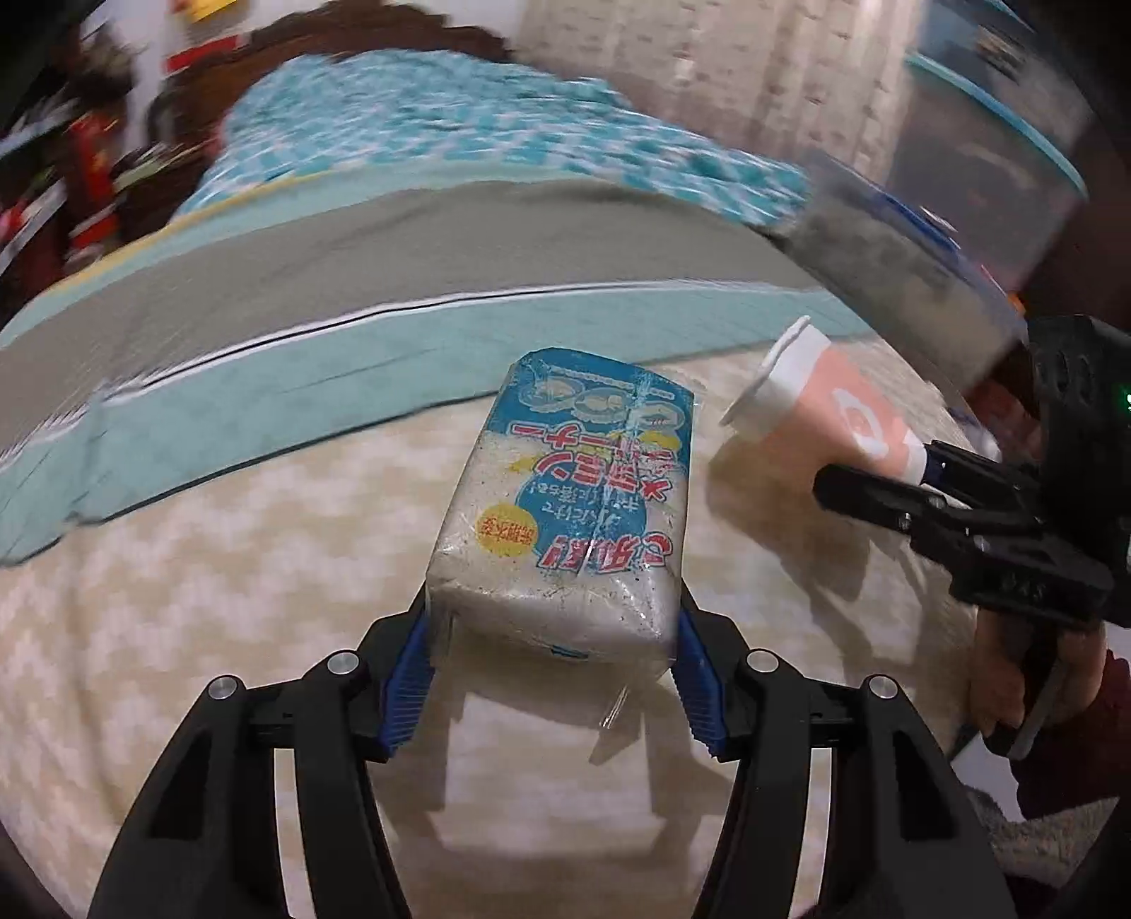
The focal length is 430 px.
<question>A person stands across from the camera looking straight at it. To that person, is the blue-and-white plastic packet at pixel (573, 510) on the left or right side of the cup?</question>
<answer>right</answer>
<question>Which side of the blue-and-white plastic packet at pixel (573, 510), left or right from the camera's view, can a gripper come in from sideways with no risk of bumping the cup?</question>
<answer>left</answer>
<question>Pulling the beige zigzag cover at pixel (213, 601) to centre it in the picture: is the trailing edge its right or left side?</question>
<answer>left</answer>
